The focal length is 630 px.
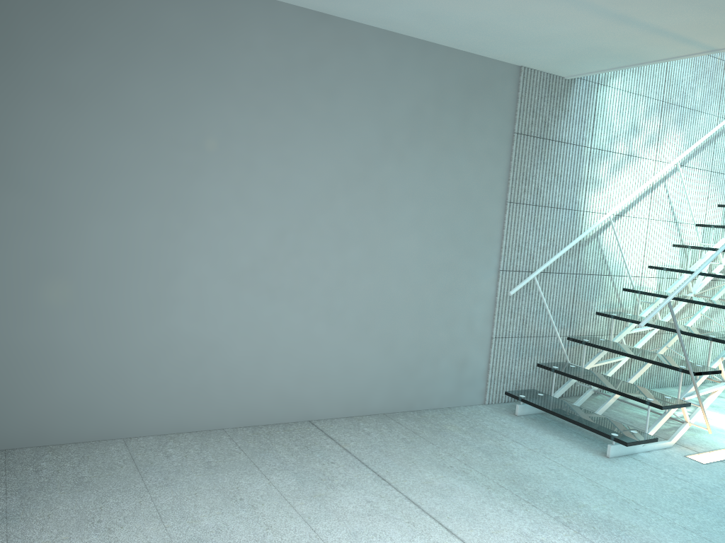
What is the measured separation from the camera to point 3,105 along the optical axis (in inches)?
93.6

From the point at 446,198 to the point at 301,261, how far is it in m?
0.92

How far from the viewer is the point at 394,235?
3.31m

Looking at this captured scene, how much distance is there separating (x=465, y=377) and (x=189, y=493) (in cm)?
186

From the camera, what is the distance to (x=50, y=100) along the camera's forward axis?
8.06 ft

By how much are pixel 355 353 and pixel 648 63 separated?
217cm

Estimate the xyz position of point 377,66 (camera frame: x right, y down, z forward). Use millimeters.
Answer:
(73, -924, 3164)

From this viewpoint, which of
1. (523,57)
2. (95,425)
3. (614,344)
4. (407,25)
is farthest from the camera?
(614,344)

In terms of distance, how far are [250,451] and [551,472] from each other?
1.33 meters

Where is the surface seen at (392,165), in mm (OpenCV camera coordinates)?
(157, -442, 3268)

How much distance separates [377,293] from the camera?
3298 millimetres

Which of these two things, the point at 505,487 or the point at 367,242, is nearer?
the point at 505,487

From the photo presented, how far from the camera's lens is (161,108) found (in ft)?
8.74

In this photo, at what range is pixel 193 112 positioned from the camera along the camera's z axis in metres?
2.73

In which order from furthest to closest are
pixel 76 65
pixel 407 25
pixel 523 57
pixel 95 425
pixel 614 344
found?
pixel 614 344, pixel 523 57, pixel 407 25, pixel 95 425, pixel 76 65

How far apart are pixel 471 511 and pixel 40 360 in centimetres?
180

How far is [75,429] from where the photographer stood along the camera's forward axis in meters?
2.62

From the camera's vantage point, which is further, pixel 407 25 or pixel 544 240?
pixel 544 240

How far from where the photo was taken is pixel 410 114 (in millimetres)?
3294

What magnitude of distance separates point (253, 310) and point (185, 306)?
0.32m

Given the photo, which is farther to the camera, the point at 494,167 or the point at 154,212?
the point at 494,167

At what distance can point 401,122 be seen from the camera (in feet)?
10.7

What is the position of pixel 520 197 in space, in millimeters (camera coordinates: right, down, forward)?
(935, -310, 3724)
